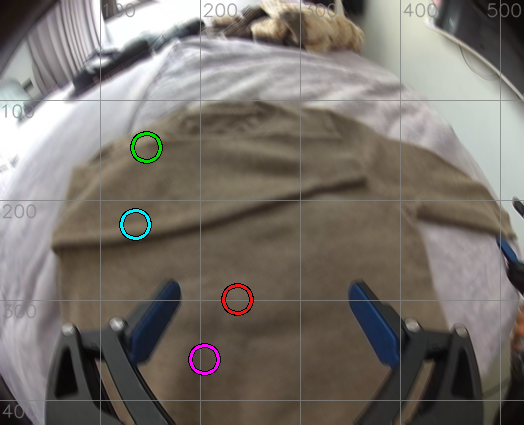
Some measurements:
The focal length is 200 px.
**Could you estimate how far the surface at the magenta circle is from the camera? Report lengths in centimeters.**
13 cm.

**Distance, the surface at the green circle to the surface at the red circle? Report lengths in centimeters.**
22 cm.

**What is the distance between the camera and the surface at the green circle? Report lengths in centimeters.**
22 cm.

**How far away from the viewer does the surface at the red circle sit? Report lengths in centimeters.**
15 cm.

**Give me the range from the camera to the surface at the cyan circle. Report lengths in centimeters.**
18 cm.

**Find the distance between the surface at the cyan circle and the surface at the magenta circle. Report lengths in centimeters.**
15 cm.

